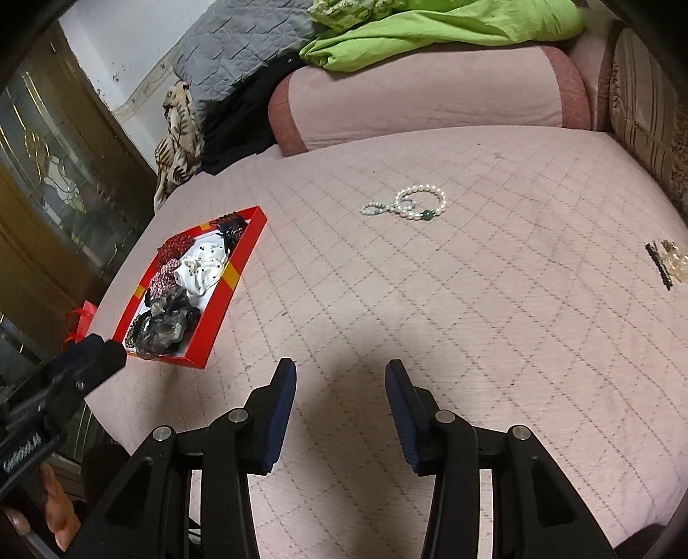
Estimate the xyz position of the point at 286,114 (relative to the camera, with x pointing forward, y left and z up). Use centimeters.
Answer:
(52.3, 12.9, 44.4)

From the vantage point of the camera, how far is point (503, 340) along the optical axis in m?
0.18

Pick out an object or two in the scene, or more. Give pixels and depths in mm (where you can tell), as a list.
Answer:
- wooden glass-door cabinet (51,181)
- pink bolster pillow (430,94): 398 mm
- green bead (428,215): 282 mm
- hair clip (668,260)
- red box (241,254): 341 mm

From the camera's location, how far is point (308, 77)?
46.4cm

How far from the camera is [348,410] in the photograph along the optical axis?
0.626 feet

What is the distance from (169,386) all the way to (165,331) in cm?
7.4

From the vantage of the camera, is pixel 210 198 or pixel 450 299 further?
pixel 210 198

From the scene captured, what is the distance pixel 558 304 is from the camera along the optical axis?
171 millimetres

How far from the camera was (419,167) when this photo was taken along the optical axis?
0.35 meters

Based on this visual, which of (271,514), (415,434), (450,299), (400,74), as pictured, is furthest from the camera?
(400,74)

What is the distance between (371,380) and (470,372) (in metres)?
0.08

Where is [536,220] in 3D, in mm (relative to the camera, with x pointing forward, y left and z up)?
(224, -219, 85)

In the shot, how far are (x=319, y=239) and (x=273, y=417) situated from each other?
10.79 inches

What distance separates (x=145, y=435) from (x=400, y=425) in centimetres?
33.3

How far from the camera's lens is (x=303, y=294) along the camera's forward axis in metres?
0.28

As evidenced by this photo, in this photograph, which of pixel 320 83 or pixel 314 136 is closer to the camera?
pixel 320 83

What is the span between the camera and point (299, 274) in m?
0.30

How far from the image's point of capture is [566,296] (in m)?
0.17
